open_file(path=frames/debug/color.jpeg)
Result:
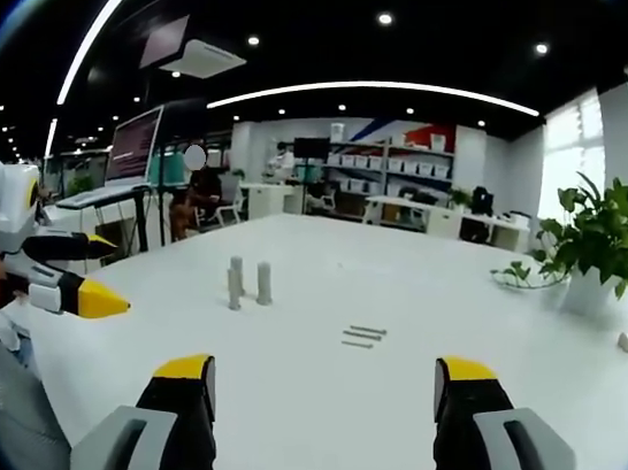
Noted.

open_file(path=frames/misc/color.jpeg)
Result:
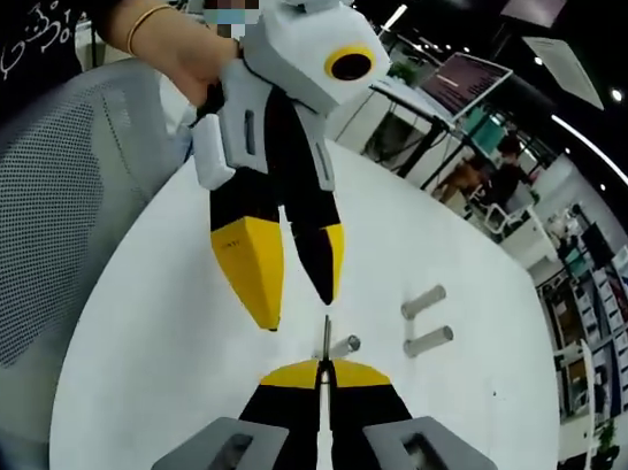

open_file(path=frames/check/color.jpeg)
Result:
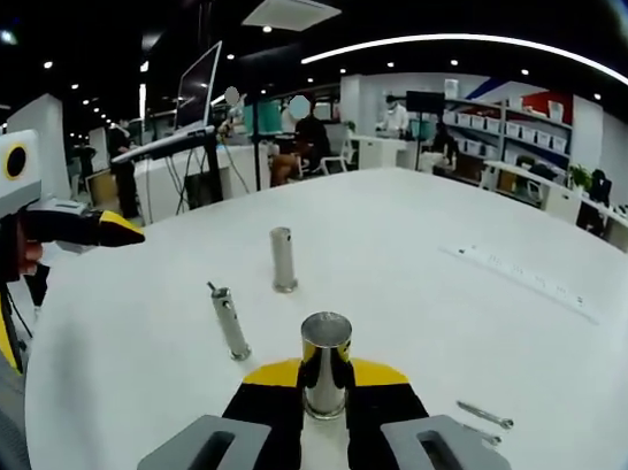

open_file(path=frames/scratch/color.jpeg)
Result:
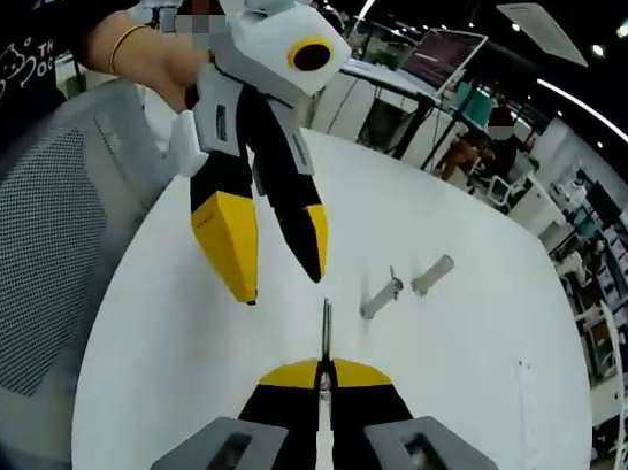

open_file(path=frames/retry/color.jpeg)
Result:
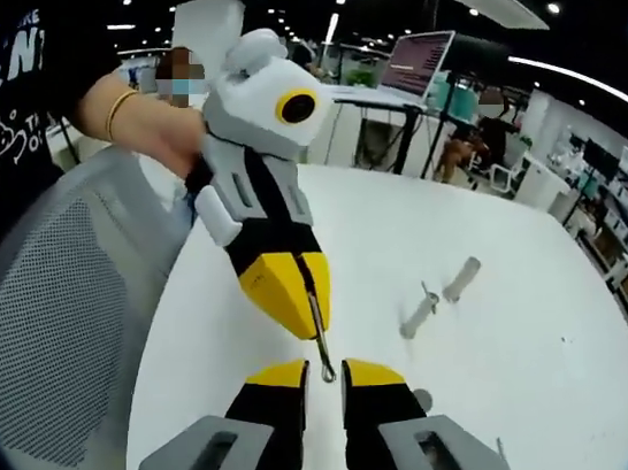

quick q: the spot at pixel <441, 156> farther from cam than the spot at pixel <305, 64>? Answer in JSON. {"result": false}
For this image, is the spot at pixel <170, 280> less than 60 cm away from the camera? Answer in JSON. {"result": true}
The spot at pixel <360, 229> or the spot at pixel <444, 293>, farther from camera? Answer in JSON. {"result": "spot at pixel <360, 229>"}
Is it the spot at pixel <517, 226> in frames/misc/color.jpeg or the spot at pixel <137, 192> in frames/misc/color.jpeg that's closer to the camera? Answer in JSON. {"result": "spot at pixel <137, 192> in frames/misc/color.jpeg"}
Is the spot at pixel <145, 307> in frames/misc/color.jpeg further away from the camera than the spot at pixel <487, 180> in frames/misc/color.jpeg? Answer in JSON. {"result": false}
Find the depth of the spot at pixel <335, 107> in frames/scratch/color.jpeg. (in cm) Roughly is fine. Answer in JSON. {"result_cm": 187}
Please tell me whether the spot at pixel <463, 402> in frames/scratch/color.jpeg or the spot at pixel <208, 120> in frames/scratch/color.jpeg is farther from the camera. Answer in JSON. {"result": "spot at pixel <463, 402> in frames/scratch/color.jpeg"}
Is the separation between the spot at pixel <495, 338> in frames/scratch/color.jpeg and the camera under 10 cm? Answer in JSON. {"result": false}
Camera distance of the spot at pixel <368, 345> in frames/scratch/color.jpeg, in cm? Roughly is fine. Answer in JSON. {"result_cm": 23}
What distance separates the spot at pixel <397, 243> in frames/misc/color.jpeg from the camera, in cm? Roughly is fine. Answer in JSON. {"result_cm": 39}
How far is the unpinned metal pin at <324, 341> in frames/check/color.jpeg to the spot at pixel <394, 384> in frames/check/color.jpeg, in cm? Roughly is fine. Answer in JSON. {"result_cm": 3}
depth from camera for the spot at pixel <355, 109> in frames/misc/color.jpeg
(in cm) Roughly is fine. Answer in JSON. {"result_cm": 182}
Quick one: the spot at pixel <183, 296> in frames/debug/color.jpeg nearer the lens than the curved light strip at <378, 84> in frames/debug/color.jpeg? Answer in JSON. {"result": true}
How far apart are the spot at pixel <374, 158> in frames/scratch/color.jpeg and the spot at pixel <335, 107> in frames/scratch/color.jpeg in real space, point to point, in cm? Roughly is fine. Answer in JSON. {"result_cm": 164}
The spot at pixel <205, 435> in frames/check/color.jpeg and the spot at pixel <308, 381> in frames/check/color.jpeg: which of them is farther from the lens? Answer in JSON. {"result": "spot at pixel <308, 381> in frames/check/color.jpeg"}
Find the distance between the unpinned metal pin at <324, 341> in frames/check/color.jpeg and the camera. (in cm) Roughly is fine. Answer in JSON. {"result_cm": 9}
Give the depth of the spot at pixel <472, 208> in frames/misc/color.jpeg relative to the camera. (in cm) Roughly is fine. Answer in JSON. {"result_cm": 195}
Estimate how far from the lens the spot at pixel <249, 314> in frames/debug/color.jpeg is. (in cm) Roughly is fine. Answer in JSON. {"result_cm": 34}
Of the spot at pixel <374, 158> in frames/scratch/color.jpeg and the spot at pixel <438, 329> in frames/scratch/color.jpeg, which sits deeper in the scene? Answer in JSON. {"result": "spot at pixel <374, 158> in frames/scratch/color.jpeg"}
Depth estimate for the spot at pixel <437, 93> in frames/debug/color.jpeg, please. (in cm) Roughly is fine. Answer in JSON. {"result_cm": 402}
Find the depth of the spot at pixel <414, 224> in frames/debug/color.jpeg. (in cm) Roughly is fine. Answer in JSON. {"result_cm": 428}
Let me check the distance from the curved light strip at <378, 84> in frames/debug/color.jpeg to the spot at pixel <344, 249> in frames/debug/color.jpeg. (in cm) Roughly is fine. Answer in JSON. {"result_cm": 398}
